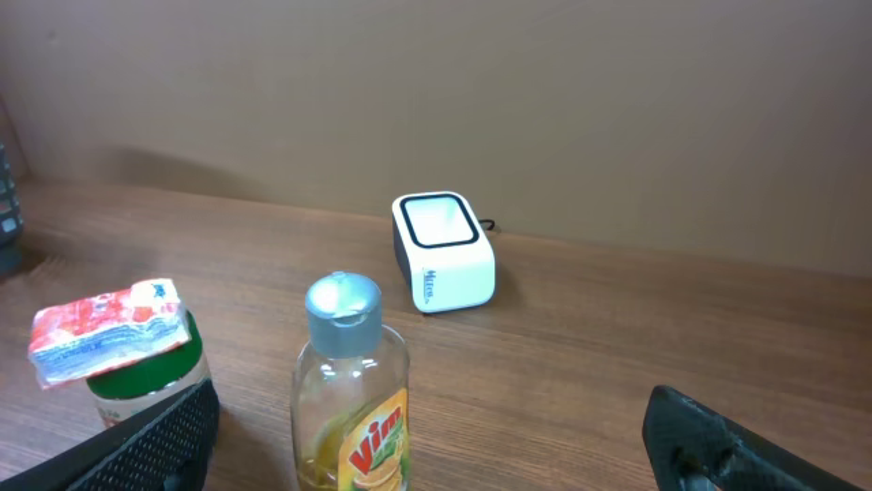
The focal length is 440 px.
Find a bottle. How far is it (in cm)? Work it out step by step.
Pixel: (352, 403)
Edges: (293, 381), (408, 381)
Size in pixels = 408 - 293 = 115 px
Actual size ≈ 5.1 cm
Depth = focal length * actual size / size in pixels = 440 * 5.1 / 115 = 19.5 cm
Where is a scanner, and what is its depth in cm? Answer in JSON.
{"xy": [442, 253], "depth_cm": 44.2}
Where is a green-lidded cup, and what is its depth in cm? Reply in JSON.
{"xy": [136, 382], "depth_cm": 25.9}
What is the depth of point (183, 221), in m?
0.66
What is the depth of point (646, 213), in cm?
57.3
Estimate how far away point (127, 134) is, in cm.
75.8
